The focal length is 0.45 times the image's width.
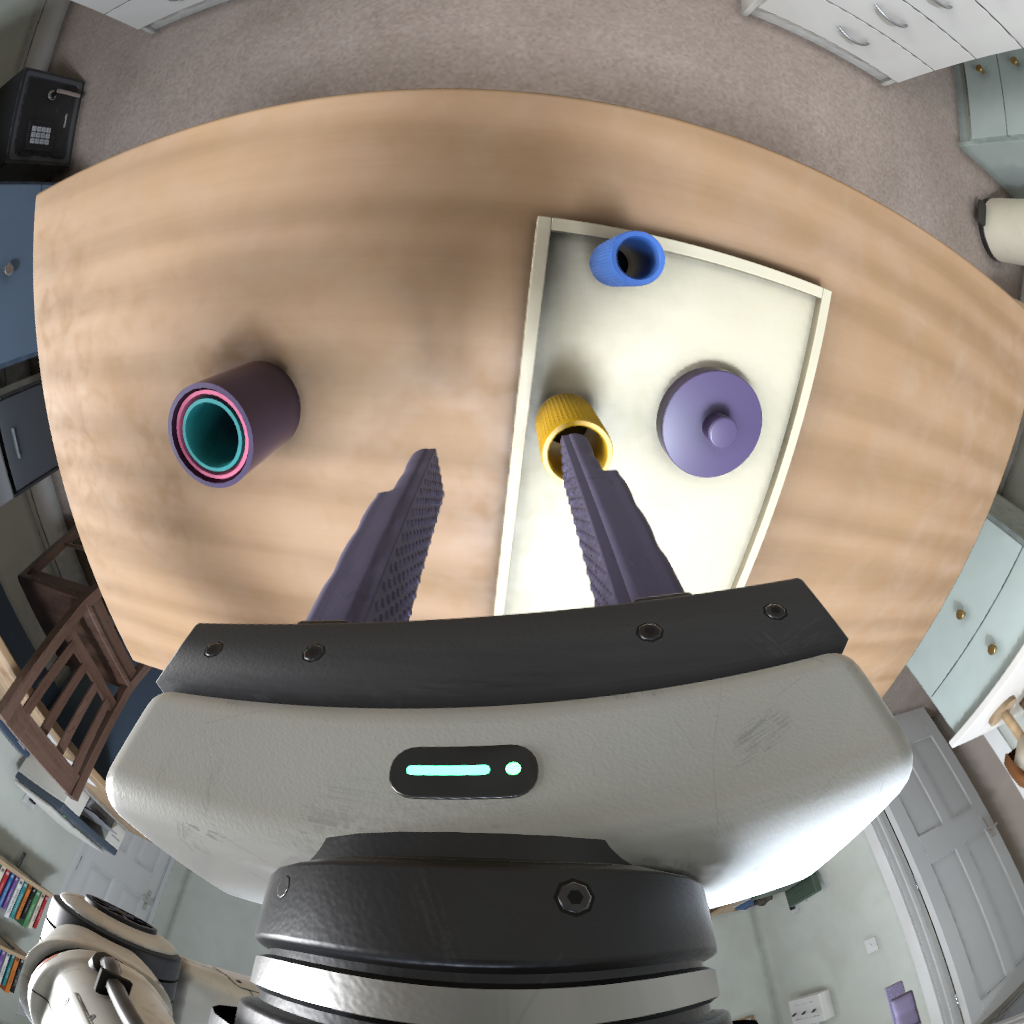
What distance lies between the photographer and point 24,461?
840mm

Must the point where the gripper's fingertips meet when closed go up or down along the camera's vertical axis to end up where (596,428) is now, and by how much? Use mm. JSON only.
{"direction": "up", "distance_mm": 21}

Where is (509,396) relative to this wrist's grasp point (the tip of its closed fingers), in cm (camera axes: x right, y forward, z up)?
(0.3, 7.8, 5.2)

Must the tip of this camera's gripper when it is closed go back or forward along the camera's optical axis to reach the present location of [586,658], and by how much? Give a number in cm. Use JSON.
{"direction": "back", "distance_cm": 13.9}

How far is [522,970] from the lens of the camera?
0.025 m

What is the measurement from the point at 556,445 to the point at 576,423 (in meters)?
0.062

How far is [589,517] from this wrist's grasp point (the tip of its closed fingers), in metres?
0.084

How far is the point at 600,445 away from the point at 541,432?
0.033 m

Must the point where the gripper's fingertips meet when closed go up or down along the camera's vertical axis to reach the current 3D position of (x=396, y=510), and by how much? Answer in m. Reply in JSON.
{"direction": "down", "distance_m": 0.021}

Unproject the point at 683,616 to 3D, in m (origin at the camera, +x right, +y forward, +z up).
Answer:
(0.030, 0.074, -0.018)

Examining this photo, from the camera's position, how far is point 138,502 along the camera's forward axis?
1.049 feet

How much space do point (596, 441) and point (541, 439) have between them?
0.038 meters

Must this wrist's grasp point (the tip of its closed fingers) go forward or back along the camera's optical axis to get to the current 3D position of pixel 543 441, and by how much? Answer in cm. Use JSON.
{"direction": "forward", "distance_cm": 2.2}

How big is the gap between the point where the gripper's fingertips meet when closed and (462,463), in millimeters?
104

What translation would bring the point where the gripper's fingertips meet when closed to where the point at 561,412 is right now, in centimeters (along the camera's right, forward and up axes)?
(3.1, 3.0, 3.2)

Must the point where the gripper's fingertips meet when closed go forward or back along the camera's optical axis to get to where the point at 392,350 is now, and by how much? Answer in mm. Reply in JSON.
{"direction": "forward", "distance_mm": 63}

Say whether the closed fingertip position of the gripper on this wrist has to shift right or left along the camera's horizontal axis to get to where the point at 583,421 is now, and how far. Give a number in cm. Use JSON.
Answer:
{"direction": "right", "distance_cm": 4.0}

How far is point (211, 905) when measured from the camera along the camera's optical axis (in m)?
1.692

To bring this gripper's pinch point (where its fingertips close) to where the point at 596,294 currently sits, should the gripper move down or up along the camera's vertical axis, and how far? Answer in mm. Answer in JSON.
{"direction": "up", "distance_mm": 107}

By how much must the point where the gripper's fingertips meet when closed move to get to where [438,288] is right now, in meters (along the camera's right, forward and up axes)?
(-0.040, 0.046, 0.115)
